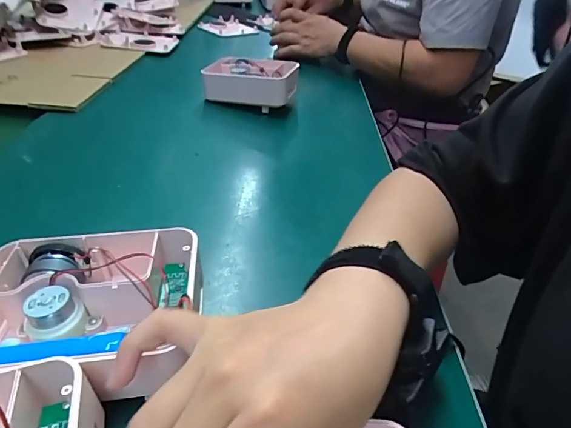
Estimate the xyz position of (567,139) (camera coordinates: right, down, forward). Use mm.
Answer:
(156, -41, 222)

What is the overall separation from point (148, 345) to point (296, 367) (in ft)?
0.220

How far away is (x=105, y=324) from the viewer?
25.0 cm

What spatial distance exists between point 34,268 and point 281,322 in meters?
0.168

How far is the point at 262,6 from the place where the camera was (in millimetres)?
1170

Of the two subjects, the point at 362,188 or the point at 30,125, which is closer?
the point at 30,125

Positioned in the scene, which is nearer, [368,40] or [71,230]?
[71,230]

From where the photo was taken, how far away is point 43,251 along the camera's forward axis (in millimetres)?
258

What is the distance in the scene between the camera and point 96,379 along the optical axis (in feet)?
0.643

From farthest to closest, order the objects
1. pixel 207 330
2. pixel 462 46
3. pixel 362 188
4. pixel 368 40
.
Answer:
pixel 362 188, pixel 368 40, pixel 462 46, pixel 207 330

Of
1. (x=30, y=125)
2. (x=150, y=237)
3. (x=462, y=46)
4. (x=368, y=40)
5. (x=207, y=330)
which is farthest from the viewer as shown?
(x=368, y=40)

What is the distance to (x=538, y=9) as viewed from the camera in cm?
79.6

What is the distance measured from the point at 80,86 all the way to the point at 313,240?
0.490 meters

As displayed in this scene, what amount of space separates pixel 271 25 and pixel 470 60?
1.850ft

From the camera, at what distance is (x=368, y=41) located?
2.363ft

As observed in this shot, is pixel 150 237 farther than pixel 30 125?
No

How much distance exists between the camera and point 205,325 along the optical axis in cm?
17.9

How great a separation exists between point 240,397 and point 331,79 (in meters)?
0.672

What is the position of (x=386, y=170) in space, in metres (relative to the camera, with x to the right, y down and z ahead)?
(0.200, -0.087, 0.795)

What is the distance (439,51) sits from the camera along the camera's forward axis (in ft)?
2.007

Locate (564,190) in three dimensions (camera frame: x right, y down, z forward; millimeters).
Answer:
(156, -13, 224)

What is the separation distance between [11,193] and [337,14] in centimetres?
70.9

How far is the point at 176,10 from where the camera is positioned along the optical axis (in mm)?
1036
